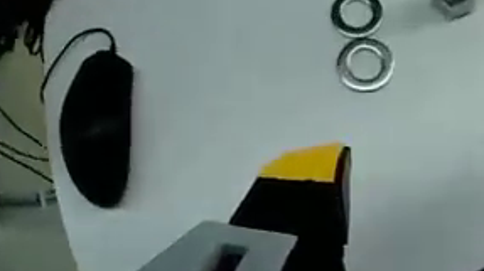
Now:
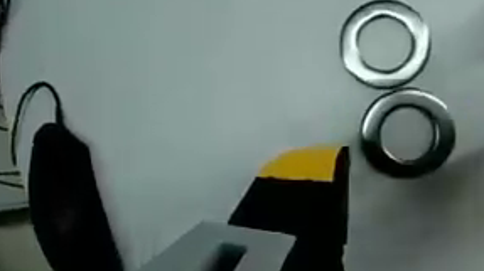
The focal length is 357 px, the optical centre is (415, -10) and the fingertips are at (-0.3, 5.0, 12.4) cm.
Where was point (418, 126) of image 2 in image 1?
[372, 61]
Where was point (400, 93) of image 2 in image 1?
[363, 41]
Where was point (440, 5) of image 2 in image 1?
out of view
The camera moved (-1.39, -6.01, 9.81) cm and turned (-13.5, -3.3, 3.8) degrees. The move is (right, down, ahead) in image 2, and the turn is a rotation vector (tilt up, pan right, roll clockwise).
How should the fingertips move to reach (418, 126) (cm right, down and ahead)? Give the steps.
Match in image 1: (372, 61)
Lens distortion: small
With the camera's turn undone = (372, 61) rotated by (13.5, 3.3, -3.8) degrees = (395, -22)
Parallax in y = -22 - 126 = -148 px
Pixels from centre = -22 - (-10) = -12 px
Depth = (focal length * move down - pixels from centre * move ahead) / parallax = (357 * (-6.01) - (-12) * 9.81) / (-148) = (-2145.57 - (-117.72)) / (-148) = -2027.85 / (-148) = 13.7 cm
Right of the camera ≈ 0.1 cm
Down from the camera ≈ 5.5 cm
Offset = (right, down, depth) - fingertips = (0.1, 5.5, 13.7) - (-0.3, 5.0, 12.4) = (0.4, 0.5, 1.3) cm
Is that point where the fingertips would close? maybe
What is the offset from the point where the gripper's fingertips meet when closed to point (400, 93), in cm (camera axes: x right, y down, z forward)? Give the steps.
Match in image 1: (363, 41)
Lens distortion: small
With the camera's turn undone = (363, 41) rotated by (13.5, 3.3, -3.8) degrees = (385, -41)
Parallax in y = -41 - 93 = -134 px
Pixels from centre = -41 - (-10) = -31 px
Depth = (focal length * move down - pixels from centre * move ahead) / parallax = (357 * (-6.01) - (-31) * 9.81) / (-134) = (-2145.57 - (-304.11)) / (-134) = -1841.46 / (-134) = 13.7 cm
Right of the camera = (x - centre x) * depth / focal length = (400 - 415) * 13.7 / 357 = -0.6 cm
Down from the camera = (y - centre y) * depth / focal length = (93 - (-10)) * 13.7 / 357 = 4.0 cm
Offset = (right, down, depth) - fingertips = (-0.6, 4.0, 13.7) - (-0.3, 5.0, 12.4) = (-0.3, -1.0, 1.3) cm
Is that point where the fingertips would close? maybe
